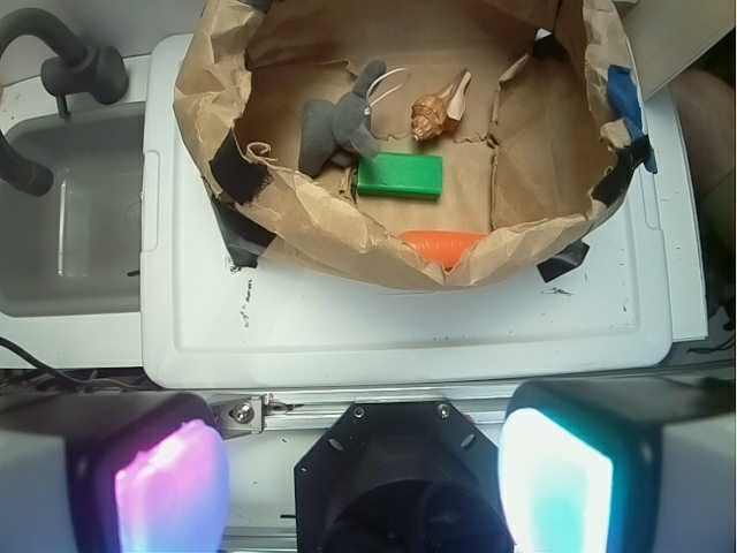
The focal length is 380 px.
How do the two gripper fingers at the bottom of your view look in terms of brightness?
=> They glow very brightly, with pinkish-purple light on the left and cyan-white light on the right.
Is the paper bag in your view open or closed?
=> Open
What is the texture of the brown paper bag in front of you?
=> The paper is crinkled and creased.
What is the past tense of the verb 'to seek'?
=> Sought
The surface at (688, 106) is it farther from camera than the carrot at (443, 244)?
=> Yes.
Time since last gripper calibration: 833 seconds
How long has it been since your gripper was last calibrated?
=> 833 seconds
